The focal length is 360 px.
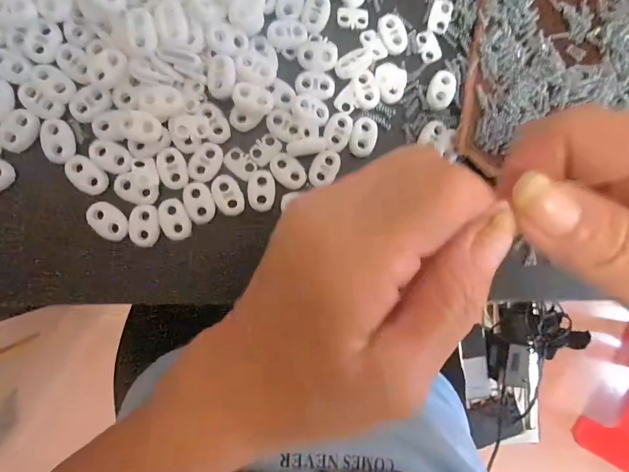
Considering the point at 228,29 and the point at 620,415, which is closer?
the point at 228,29

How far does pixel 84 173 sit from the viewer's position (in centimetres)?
18.7

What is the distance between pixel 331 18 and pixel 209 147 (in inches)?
4.11

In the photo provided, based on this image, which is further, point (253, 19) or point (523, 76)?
point (523, 76)

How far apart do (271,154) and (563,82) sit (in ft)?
0.603

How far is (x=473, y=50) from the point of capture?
215mm

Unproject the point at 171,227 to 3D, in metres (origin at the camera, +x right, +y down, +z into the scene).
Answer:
(-0.077, -0.005, 0.193)

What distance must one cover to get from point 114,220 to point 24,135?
6.2cm

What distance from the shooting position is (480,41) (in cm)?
21.3

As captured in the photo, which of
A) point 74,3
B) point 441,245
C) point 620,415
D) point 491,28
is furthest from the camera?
point 620,415

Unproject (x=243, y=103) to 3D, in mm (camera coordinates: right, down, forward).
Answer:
(-38, -71, 192)

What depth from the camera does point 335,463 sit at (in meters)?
0.234

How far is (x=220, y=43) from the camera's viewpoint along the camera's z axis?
18.9cm

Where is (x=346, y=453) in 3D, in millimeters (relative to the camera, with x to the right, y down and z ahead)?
(22, 147, 241)

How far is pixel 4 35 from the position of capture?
182 mm

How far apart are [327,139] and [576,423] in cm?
130.4

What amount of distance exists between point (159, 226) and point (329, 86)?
123mm

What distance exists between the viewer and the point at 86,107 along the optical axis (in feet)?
0.616

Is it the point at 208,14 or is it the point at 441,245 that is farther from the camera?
the point at 208,14

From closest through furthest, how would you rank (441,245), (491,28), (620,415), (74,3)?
1. (441,245)
2. (74,3)
3. (491,28)
4. (620,415)

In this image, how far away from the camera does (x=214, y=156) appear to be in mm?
197

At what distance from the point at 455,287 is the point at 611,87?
21.7 centimetres

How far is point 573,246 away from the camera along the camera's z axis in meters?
0.107
